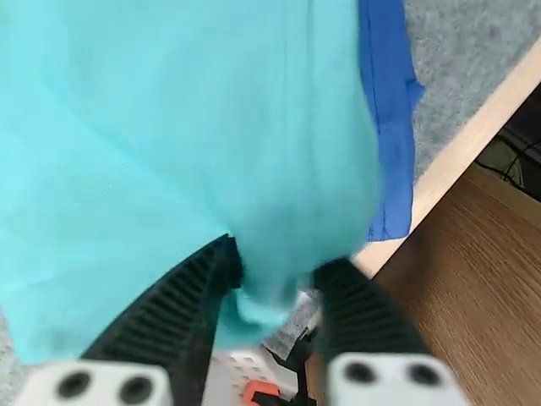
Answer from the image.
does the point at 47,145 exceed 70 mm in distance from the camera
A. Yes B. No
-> A
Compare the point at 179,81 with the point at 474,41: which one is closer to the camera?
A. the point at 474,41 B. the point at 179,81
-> B
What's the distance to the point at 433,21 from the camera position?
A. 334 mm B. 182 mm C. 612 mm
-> B
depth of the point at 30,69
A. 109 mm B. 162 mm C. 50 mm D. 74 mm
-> B
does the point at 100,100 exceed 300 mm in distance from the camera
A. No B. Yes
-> A
